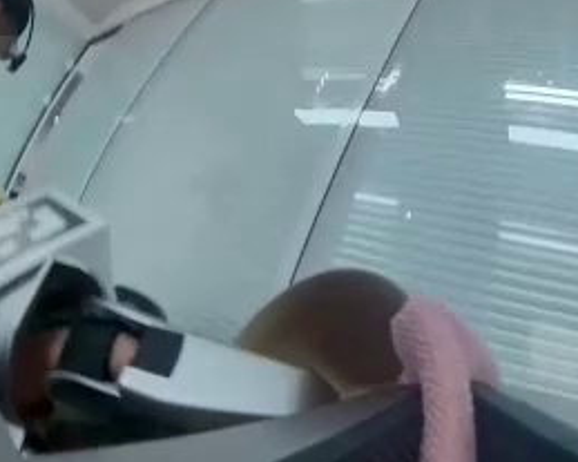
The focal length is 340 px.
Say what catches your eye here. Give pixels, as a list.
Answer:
- pink cloth [438, 411]

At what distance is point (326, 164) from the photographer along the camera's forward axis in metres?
0.691

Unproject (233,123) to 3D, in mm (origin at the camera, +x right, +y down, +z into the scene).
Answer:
(-158, -280, 945)

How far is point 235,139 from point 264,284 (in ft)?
1.364

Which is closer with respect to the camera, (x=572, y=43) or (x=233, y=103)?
(x=572, y=43)

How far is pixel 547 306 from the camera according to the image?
367 millimetres

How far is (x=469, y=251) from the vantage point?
466mm

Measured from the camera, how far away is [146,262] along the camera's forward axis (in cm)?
94.0

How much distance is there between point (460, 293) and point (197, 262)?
0.575 metres

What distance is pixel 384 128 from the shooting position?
650 mm

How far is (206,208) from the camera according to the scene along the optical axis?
86.3 centimetres

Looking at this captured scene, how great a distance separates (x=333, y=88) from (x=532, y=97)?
0.456 m

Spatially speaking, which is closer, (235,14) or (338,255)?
(338,255)

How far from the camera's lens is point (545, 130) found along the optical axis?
1.471 ft

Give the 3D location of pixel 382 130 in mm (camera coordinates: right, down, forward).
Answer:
(177, -204, 650)

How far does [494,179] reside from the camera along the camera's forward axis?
1.567 feet

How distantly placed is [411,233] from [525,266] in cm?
19.7

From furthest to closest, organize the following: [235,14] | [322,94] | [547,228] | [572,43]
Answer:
[235,14], [322,94], [572,43], [547,228]
